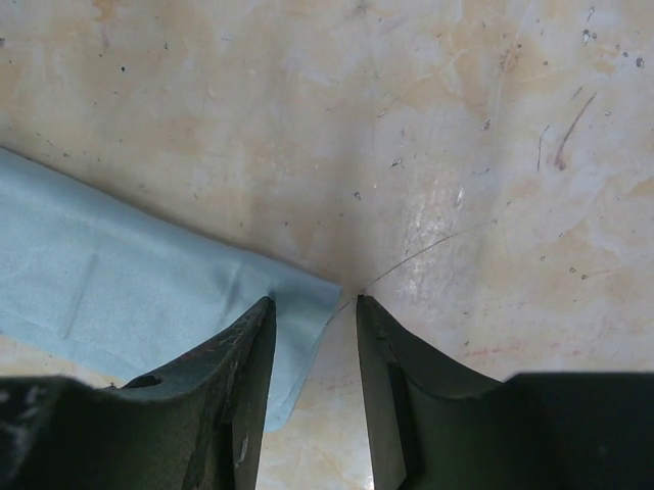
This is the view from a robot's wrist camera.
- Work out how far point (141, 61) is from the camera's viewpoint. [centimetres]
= 13.3
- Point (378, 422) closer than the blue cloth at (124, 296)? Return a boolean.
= true
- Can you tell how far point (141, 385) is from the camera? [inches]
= 2.7
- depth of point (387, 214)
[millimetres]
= 145
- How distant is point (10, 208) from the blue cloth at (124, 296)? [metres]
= 0.051
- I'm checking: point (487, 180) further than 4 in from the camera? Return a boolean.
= true
